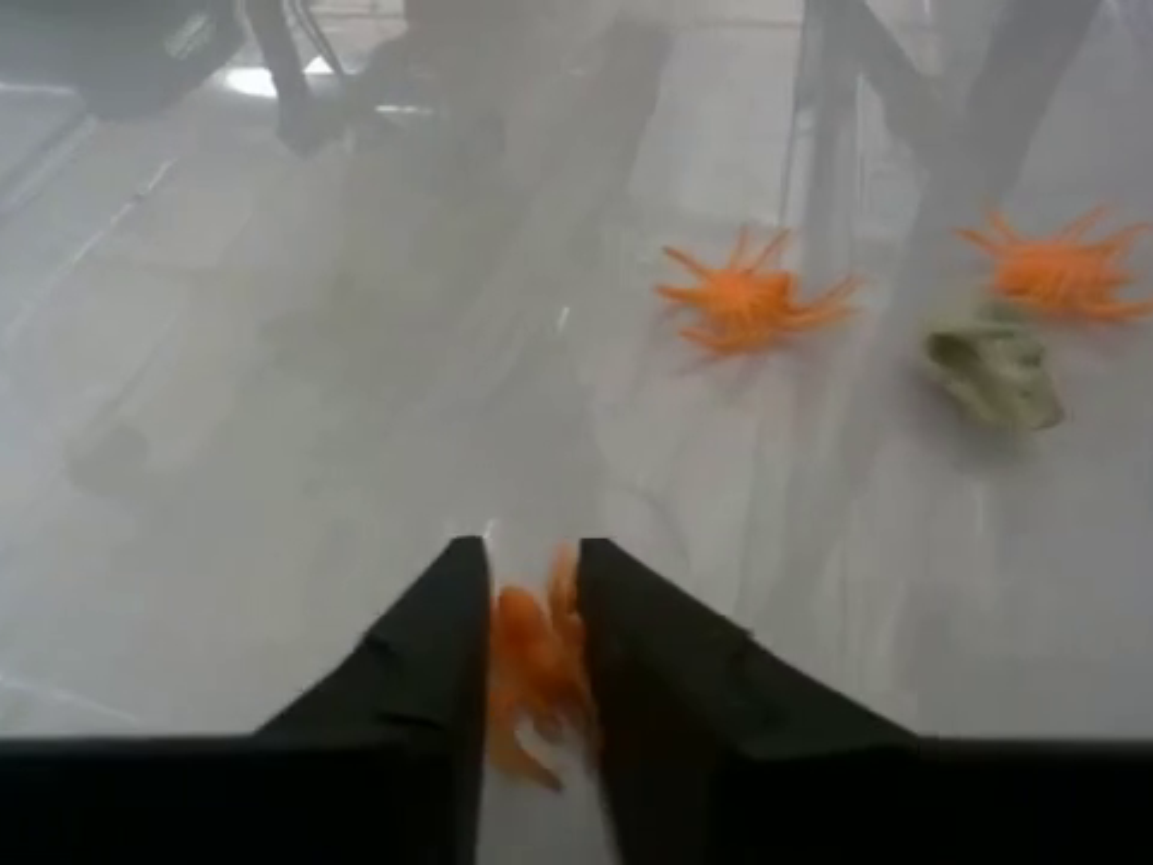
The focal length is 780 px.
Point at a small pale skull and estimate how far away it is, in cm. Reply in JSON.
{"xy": [990, 376], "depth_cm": 11.4}
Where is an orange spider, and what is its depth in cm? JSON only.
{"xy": [524, 661], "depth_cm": 10.2}
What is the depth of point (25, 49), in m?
0.237
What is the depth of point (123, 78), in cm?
21.8
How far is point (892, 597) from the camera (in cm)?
10.4
